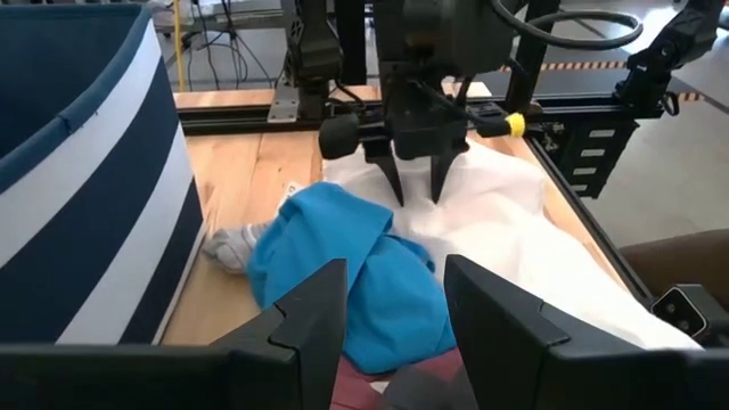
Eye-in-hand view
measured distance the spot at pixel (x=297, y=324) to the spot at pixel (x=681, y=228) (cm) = 189
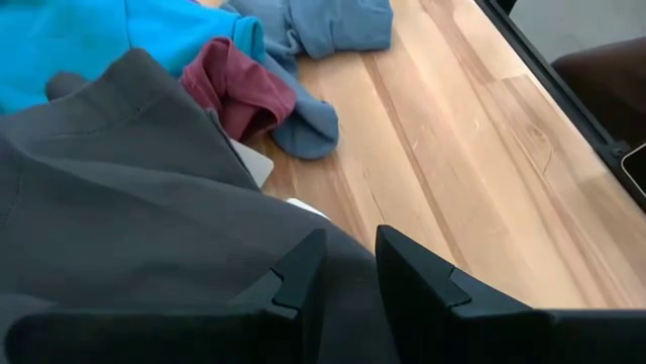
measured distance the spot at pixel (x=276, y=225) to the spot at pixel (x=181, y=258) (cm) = 4
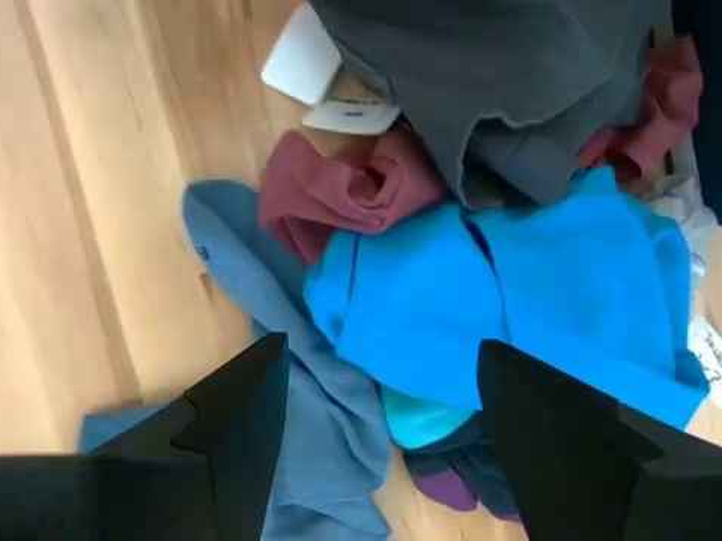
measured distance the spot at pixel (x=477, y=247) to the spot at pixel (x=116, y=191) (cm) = 18
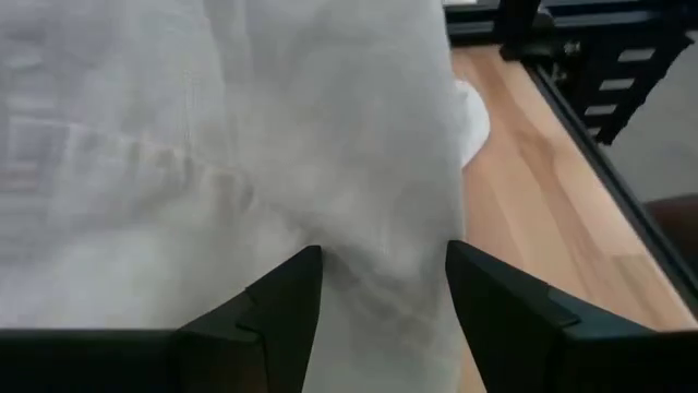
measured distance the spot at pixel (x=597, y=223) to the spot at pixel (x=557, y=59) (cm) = 29
